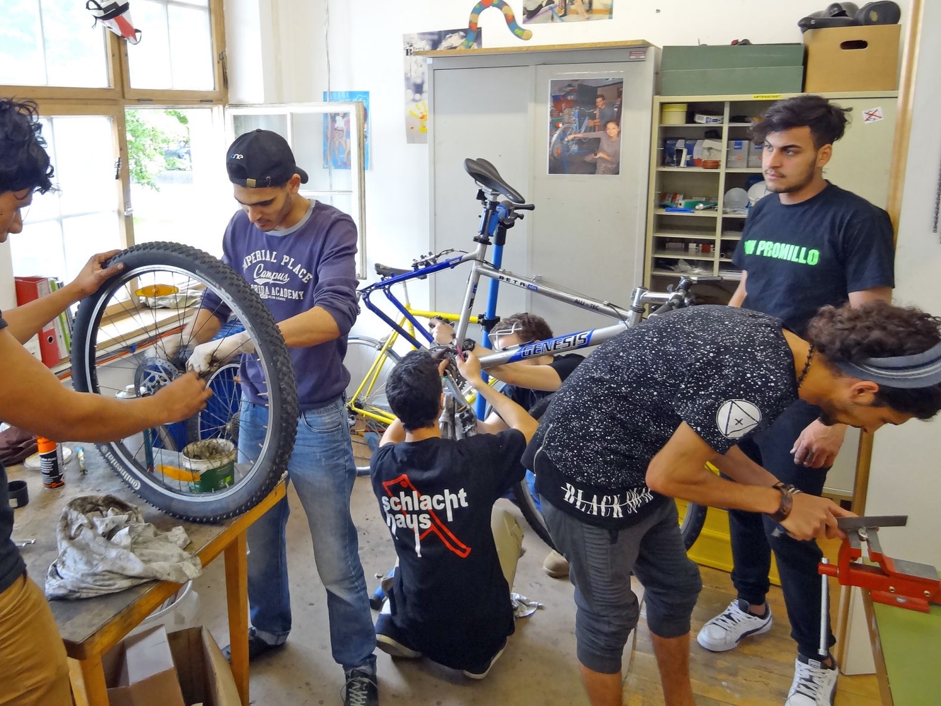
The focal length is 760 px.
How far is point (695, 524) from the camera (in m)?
2.545
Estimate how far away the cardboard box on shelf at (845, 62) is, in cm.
285.9
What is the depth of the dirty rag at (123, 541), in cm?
136.1
